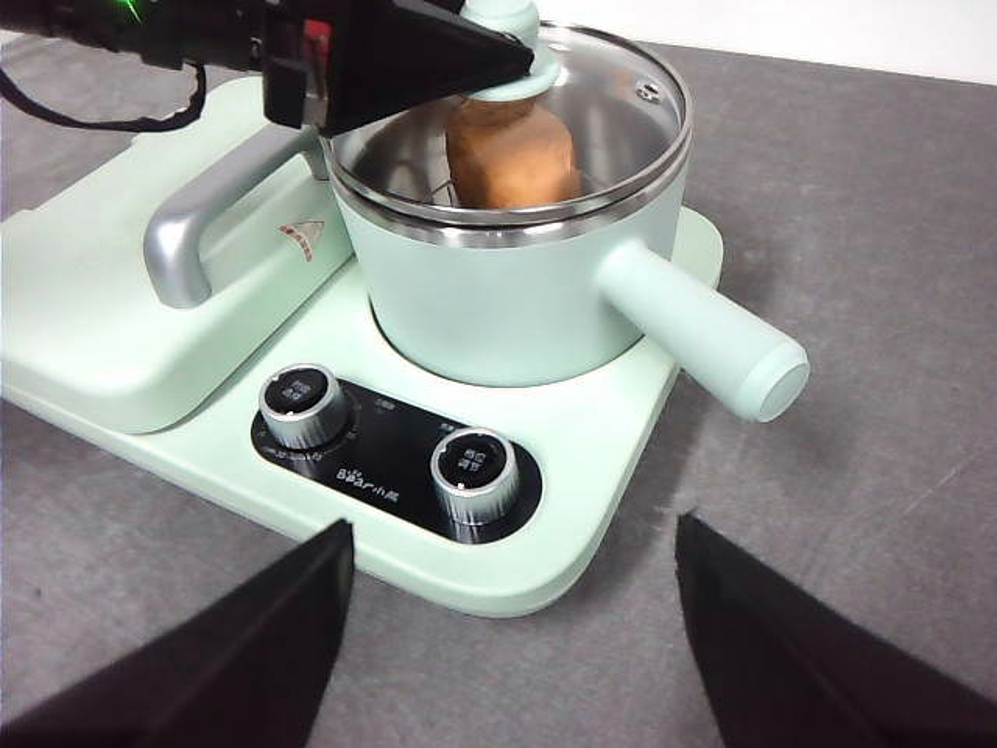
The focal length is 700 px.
(1) Coming at the lid at (623, 80) from the side nearest the gripper: is that from the right or left in the image?
Solution: left
(2) Suppose the gripper picks items starting from the bottom of the frame and working up. Which of the lid at (623, 80) or the steamer at (499, 298) does it pick second?
Solution: the lid
(3) When a scanner sweeps this picture from top to bottom, does it reach the steamer at (499, 298) later than the lid at (623, 80)?
Solution: yes
